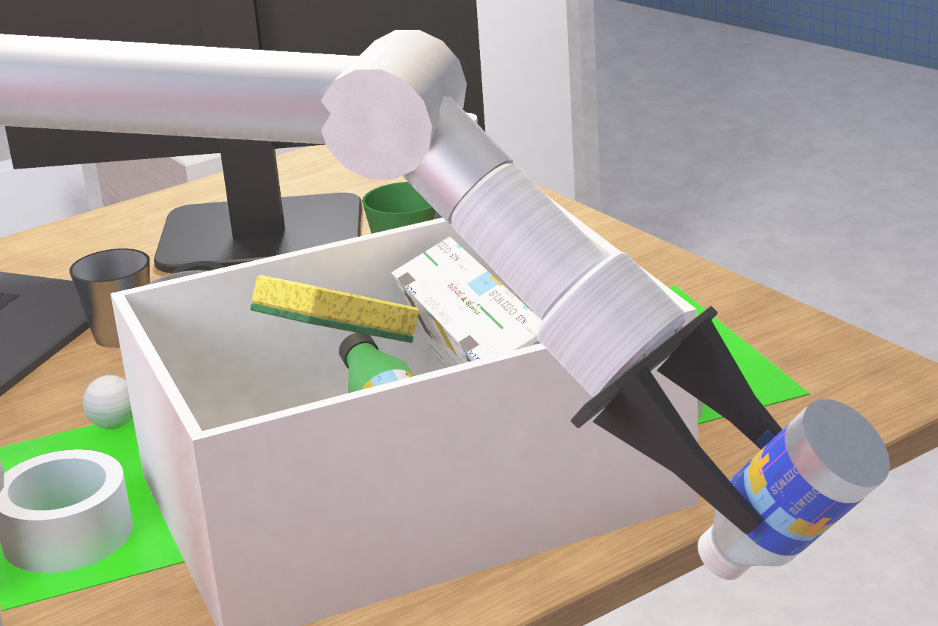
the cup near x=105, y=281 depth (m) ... 1.58
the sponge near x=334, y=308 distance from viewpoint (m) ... 1.26
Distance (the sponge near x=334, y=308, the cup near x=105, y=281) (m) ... 0.40
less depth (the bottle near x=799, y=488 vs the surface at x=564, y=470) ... bottle near x=799, y=488
